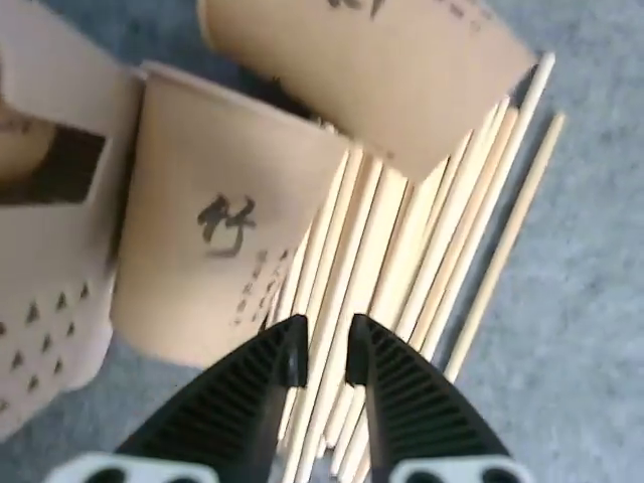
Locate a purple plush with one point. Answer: no purple plush in view
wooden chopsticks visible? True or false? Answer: true
